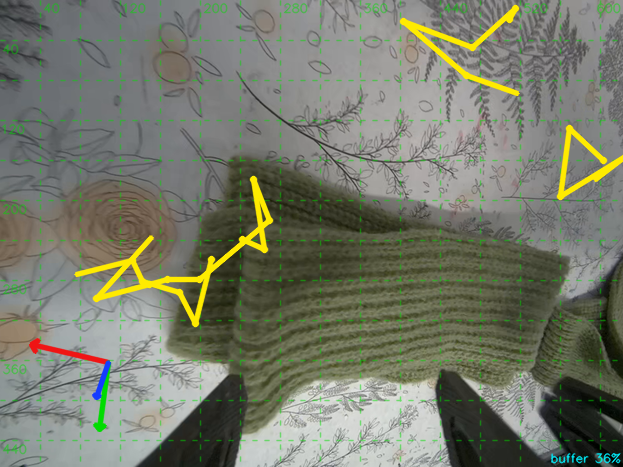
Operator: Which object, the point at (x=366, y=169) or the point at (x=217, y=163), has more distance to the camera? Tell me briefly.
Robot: The more distant is the point at (x=366, y=169).
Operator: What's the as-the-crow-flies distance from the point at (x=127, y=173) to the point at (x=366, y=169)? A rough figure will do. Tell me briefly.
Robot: I get 111 mm.
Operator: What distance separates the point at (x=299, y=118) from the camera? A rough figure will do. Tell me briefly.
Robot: It's roughly 130 mm from the lens.
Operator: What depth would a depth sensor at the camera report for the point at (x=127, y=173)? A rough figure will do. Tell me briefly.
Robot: Depth: 115 mm.
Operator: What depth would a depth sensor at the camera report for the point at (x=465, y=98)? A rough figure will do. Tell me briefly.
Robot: Its depth is about 156 mm.
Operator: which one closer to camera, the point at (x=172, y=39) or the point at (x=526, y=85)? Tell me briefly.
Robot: The point at (x=172, y=39) is closest.
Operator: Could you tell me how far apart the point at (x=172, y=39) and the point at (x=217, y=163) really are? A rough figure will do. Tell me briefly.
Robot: They're about 45 mm apart.
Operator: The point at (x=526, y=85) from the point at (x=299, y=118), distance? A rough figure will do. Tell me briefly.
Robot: Somewhere around 166 mm.
